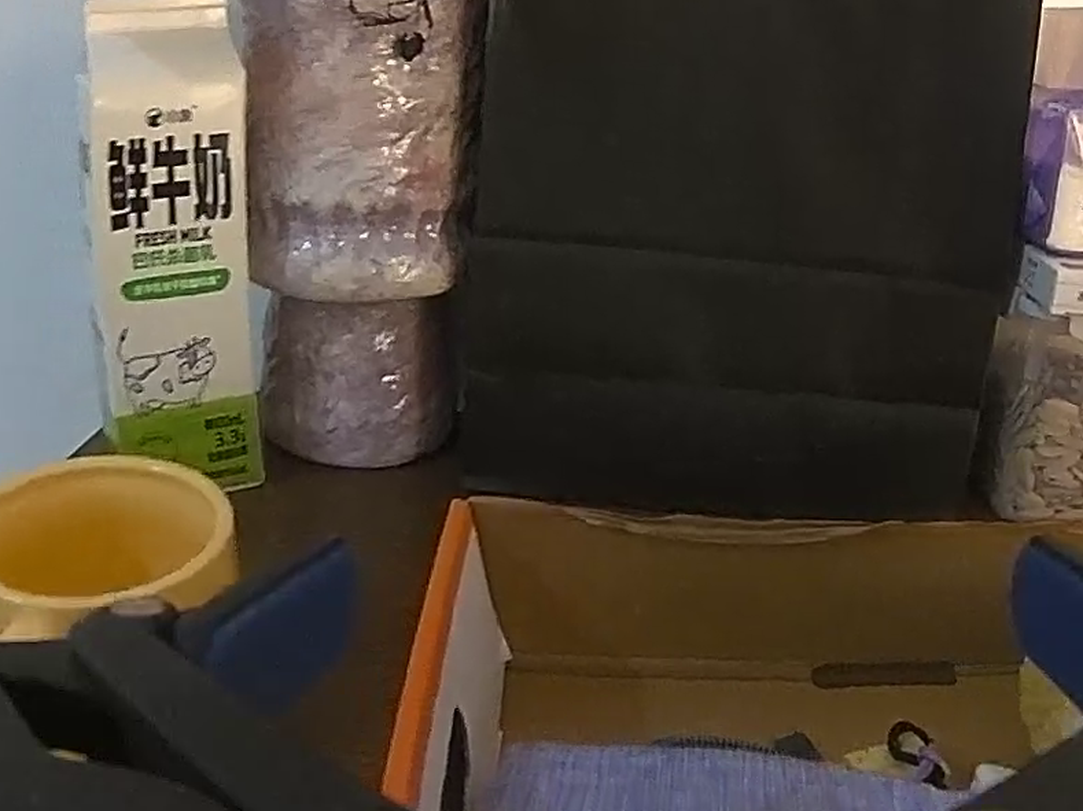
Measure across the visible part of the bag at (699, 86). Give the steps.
Physical size ≈ 25.2 cm
Opposite edges: (486, 65), (1025, 119)
Size in the image = √((1025 − 486)² + (119 − 65)²) = 542 px
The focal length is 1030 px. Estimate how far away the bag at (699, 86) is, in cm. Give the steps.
Distance = focal length × physical size ÷ size in the image = 1030 × 25.2 ÷ 542 = 47.9 cm
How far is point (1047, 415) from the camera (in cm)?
50.2
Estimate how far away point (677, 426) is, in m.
0.50
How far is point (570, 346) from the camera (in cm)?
49.4
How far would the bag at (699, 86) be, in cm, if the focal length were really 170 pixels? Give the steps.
Distance = focal length × physical size ÷ size in the image = 170 × 25.2 ÷ 542 = 7.9 cm
